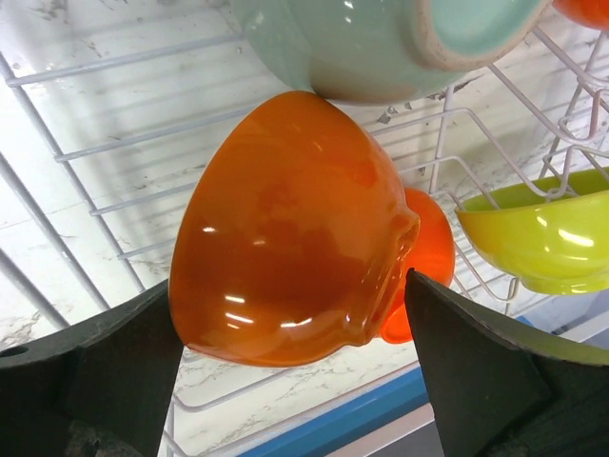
Q1. I need to know: is the pale mint bowl at pixel (381,48) nearer the camera than pixel (203,150) is? Yes or no?
A1. yes

Q2. Which one is farther, camera-wise: pixel (252,84) or the orange-outside bowl at pixel (285,233)?
A2. pixel (252,84)

Q3. distance camera pixel (550,301)
A3. ~21 inches

Q4. Estimate the real-world distance between pixel (88,185) and the orange-outside bowl at pixel (285,233).
A4. ~5 inches

Q5. Tell me the distance between pixel (203,150) and the pale mint bowl at pixel (381,48).
A5. ~4 inches

Q6. In this picture, how far from the camera is pixel (17,49)?
A6. ~5 inches

Q7. Say the depth of pixel (88,185).
A7. ~7 inches

